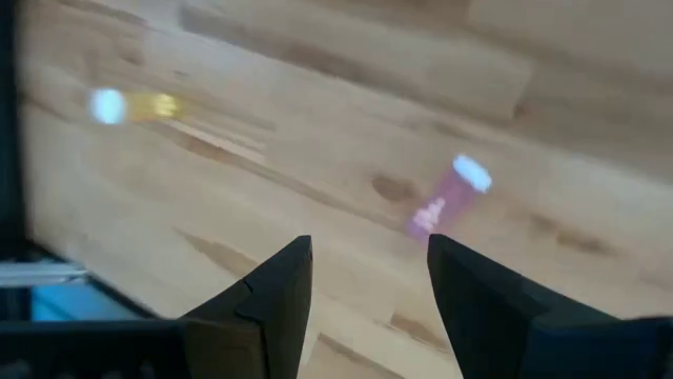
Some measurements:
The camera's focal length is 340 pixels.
Operator: After flipping this image so top swaps with bottom, is the pink bottle located at (466, 182) on the right or left?
Robot: right
Operator: If the pink bottle located at (466, 182) and the yellow white-capped bottle located at (120, 106) are sorted by x with reverse=True, which ends up last, the pink bottle located at (466, 182) or the yellow white-capped bottle located at (120, 106)?
Robot: the yellow white-capped bottle
Operator: For someone facing the lens head-on, which arm, left or right, could reach the yellow white-capped bottle located at (120, 106) without crossing their body?
Robot: right
